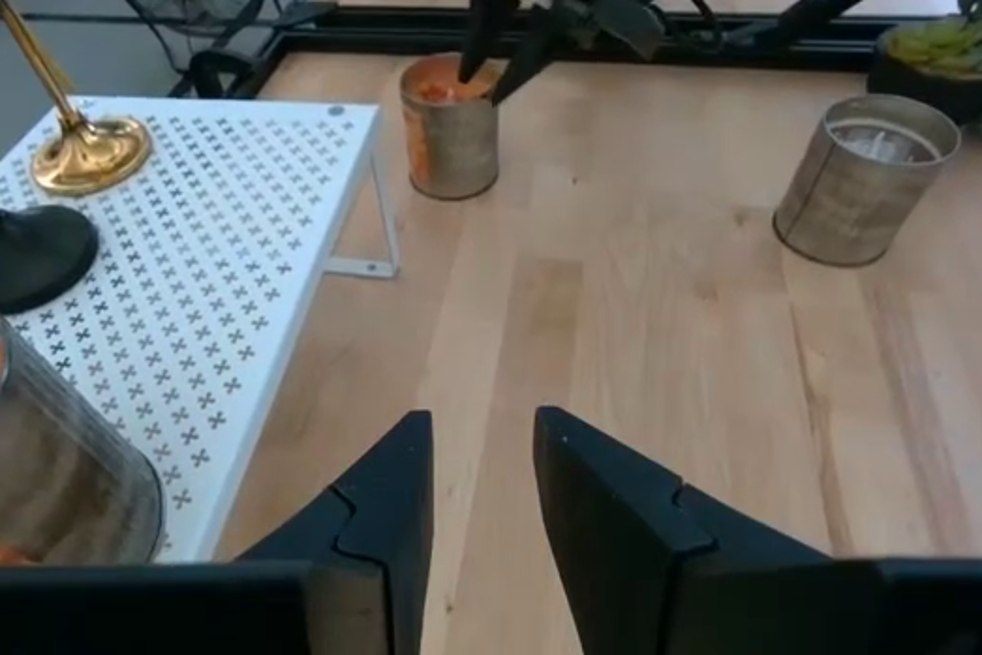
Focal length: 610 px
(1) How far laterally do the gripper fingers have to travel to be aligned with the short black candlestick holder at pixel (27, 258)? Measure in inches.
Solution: left: 7.7 in
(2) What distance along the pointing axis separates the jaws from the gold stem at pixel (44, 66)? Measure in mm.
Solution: 242 mm
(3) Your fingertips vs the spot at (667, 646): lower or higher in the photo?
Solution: higher
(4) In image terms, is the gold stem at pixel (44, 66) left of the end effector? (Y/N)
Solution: Y
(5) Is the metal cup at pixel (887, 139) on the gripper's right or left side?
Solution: right
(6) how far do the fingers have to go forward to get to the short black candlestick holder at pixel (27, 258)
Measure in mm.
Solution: 177 mm
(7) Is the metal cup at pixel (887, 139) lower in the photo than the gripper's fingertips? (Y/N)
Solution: N
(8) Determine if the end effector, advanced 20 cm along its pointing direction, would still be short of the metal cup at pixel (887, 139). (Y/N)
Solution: Y
